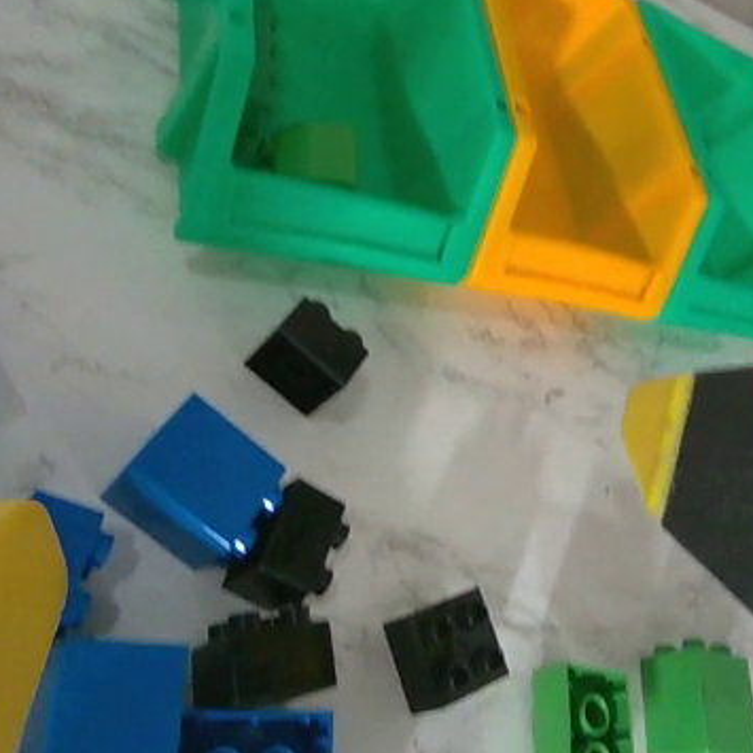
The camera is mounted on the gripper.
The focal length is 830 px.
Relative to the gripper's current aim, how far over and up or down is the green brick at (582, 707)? Right: 0.038 m / down: 0.203 m
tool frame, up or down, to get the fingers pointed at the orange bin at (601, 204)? Down
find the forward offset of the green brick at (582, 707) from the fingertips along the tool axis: 0.116 m
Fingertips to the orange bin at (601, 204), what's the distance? 0.370 m
